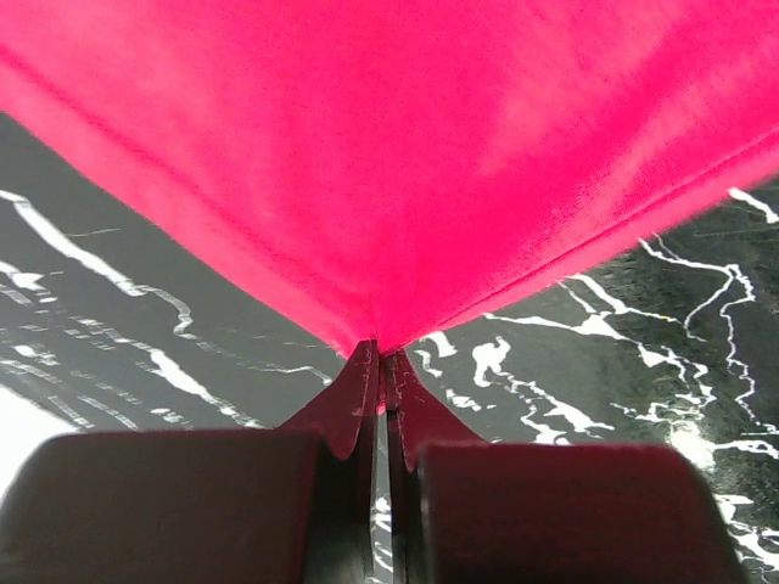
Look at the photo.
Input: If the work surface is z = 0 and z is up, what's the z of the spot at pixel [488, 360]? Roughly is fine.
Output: 0 inches
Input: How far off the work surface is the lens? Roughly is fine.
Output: 4 inches
